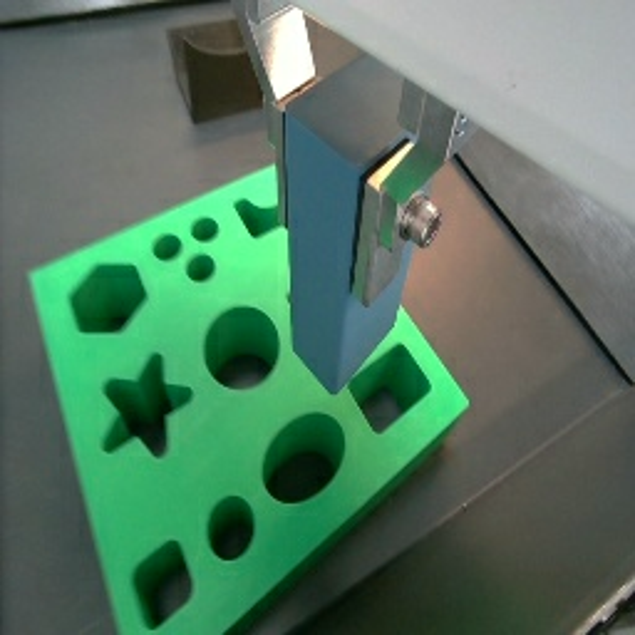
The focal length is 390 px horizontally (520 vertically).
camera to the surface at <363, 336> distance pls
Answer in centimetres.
Looks like 17.3cm.
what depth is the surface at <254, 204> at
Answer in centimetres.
I'd say 33.6cm.
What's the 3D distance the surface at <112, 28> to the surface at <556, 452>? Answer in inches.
That's roughly 25.7in.
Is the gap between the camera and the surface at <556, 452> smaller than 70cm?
Yes.
